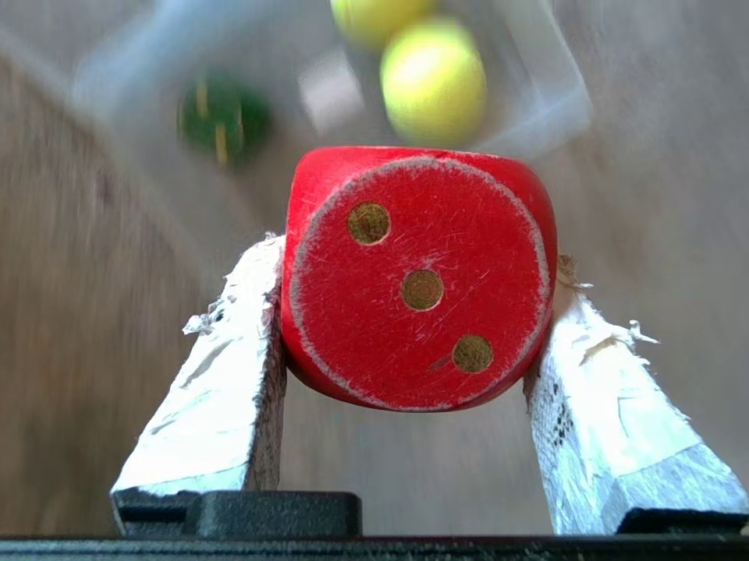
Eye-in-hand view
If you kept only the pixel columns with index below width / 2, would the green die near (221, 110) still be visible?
yes

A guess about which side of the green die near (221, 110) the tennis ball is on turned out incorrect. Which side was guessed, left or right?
left

